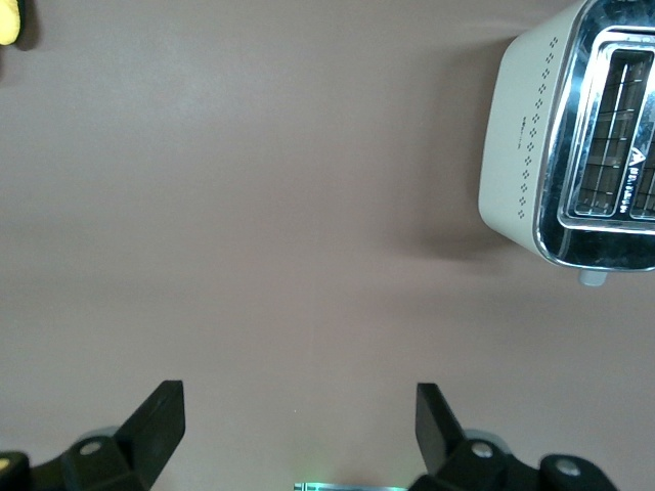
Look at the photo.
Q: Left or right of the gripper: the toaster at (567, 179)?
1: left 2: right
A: 2
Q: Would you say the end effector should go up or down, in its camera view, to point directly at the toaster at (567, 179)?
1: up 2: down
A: 1
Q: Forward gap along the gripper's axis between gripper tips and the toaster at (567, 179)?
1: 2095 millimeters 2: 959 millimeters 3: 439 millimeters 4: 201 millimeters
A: 4
